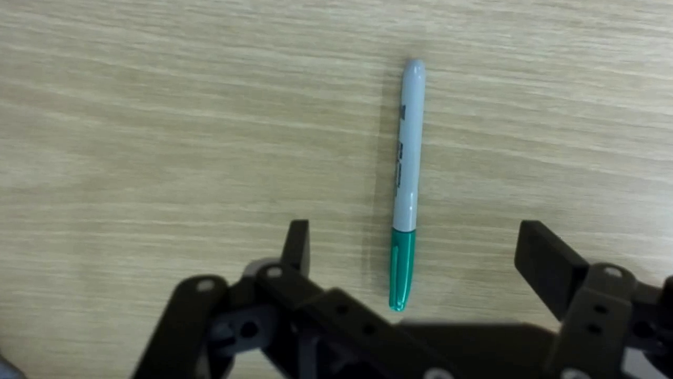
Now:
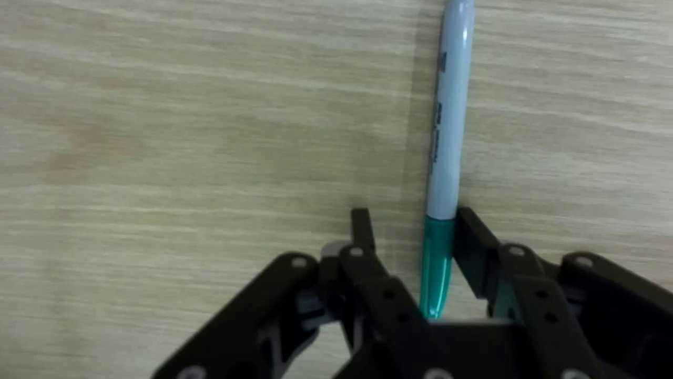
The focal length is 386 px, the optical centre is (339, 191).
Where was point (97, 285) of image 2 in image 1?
[122, 283]
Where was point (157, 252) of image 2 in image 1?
[173, 256]
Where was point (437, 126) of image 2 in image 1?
[400, 160]
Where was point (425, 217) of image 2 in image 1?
[391, 228]
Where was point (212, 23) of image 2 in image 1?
[222, 78]
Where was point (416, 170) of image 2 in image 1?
[383, 191]
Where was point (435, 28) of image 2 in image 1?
[396, 85]
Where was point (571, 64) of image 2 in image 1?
[501, 112]
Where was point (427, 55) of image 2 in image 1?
[391, 105]
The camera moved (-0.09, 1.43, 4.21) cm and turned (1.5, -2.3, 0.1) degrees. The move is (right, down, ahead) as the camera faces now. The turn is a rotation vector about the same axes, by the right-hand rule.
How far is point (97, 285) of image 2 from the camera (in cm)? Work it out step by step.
Same point in image 1: (122, 283)
Lens distortion: small
With the camera's turn undone = (122, 283) rotated by (-1.5, 2.3, -0.1) degrees = (141, 292)
Parallax in x = 141 - 97 = 44 px
Pixels from centre = 141 - 339 = -198 px
Depth = (focal length * move right - pixels from centre * move ahead) / parallax = (386 * (-0.09) - (-198) * 4.21) / 44 = (-34.74 - (-833.58)) / 44 = 798.84 / 44 = 18.2 cm
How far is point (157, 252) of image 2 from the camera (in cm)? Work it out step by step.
Same point in image 1: (173, 256)
Lens distortion: small
With the camera's turn undone = (173, 256) rotated by (-1.5, 2.3, -0.1) degrees = (190, 266)
Parallax in x = 190 - 157 = 33 px
Pixels from centre = 190 - 339 = -149 px
Depth = (focal length * move right - pixels from centre * move ahead) / parallax = (386 * (-0.09) - (-149) * 4.21) / 33 = (-34.74 - (-627.29)) / 33 = 592.55 / 33 = 18.0 cm
